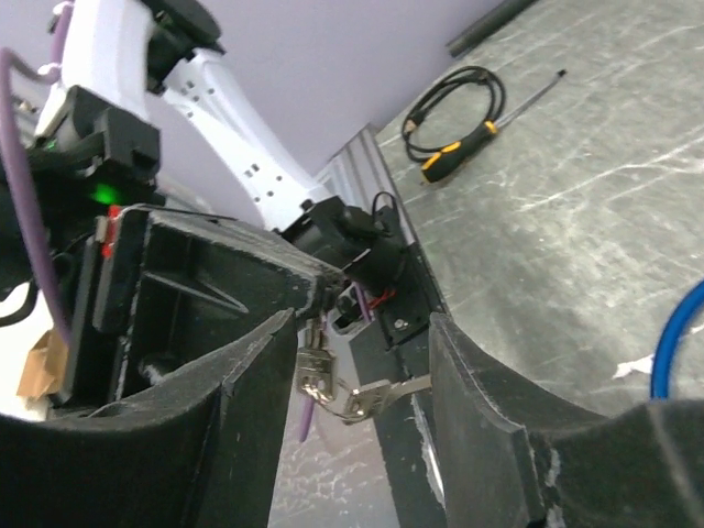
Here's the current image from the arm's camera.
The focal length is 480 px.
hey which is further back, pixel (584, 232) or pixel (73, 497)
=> pixel (584, 232)
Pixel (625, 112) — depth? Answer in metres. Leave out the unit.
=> 0.451
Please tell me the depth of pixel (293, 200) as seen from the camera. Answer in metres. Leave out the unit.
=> 0.479
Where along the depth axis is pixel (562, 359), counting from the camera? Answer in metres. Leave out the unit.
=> 0.393
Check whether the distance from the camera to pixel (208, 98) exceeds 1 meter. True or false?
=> false
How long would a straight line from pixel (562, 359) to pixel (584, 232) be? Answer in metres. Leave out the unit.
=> 0.121
